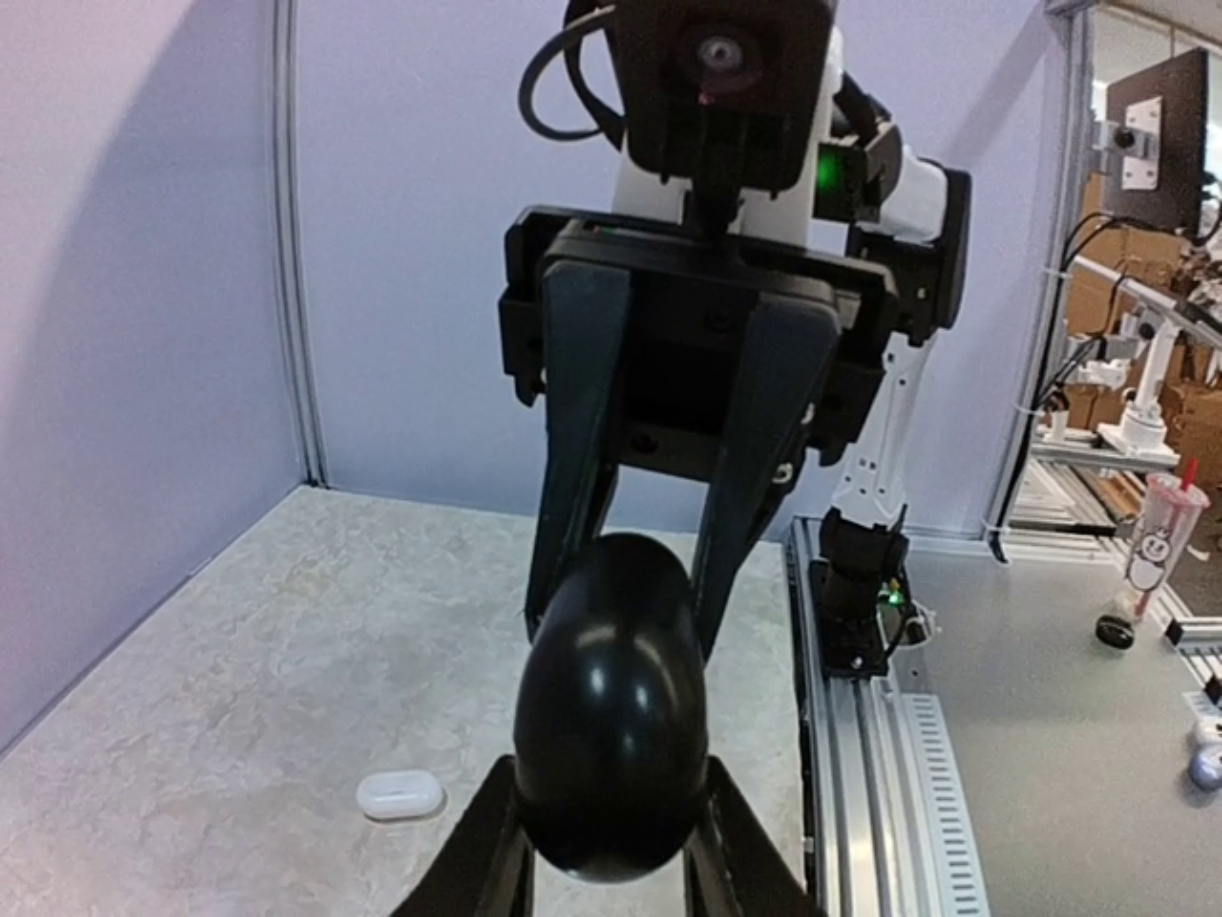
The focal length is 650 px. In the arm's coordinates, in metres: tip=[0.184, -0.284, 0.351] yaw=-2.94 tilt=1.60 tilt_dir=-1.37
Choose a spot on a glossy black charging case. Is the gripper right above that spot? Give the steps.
Glossy black charging case: pixel (611, 707)
Spot straight below the gripper: (608, 786)
Gap right in the image ~ 0.000 m
Gap up in the image ~ -0.012 m (as if seen from straight overhead; perspective puts the point's pixel above the landing spot)
Image right, in the arm's axes = (cos(yaw), sin(yaw)) = (cos(-2.94), sin(-2.94)) = (-0.980, -0.200)
Image up, in the arm's axes = (-sin(yaw), cos(yaw)) = (0.200, -0.980)
Move = gap right * image right + gap up * image up = 0.000 * (-0.980, -0.200) + (-0.012) * (0.200, -0.980) = (-0.002, 0.012) m
Goal = tip + move = (0.184, -0.284) + (-0.002, 0.012) = (0.182, -0.272) m
Distance to move = sqrt((-0.002)**2 + 0.012**2) = 0.012 m
Lined up (within 0.02 m)? 0.012 < 0.02, so yes
